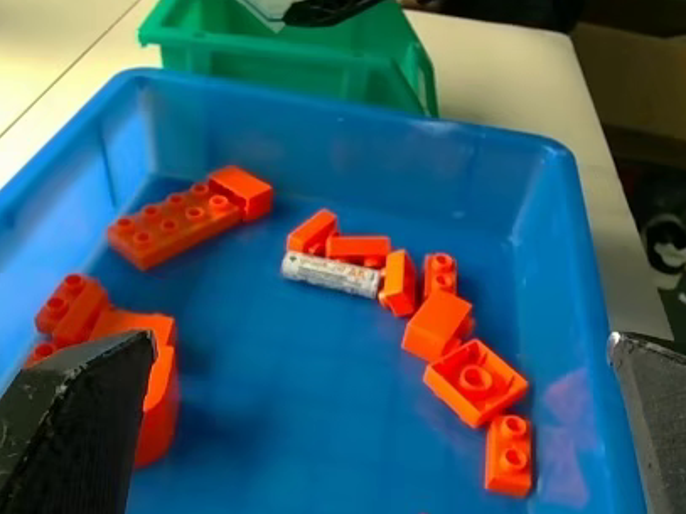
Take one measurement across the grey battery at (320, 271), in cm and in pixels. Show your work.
Physical span ≈ 4.5 cm
Opposite edges: (282, 263), (378, 285)
Span in the image = √((378 - 282)² + (285 - 263)²) = 98 px
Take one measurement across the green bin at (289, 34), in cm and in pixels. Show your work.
Physical span ≈ 17.5 cm
Opposite edges: (154, 10), (428, 59)
Span in the image = √((428 - 154)² + (59 - 10)²) = 278 px
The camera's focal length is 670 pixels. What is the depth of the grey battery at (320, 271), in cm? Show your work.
Depth = focal length · physical span / span in the image = 670 · 4.5 / 98 = 30.8 cm
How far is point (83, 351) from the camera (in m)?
0.084
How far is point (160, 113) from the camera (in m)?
0.347
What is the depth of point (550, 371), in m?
0.252
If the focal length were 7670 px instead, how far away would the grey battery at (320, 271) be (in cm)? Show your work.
Depth = focal length · physical span / span in the image = 7670 · 4.5 / 98 = 352.2 cm
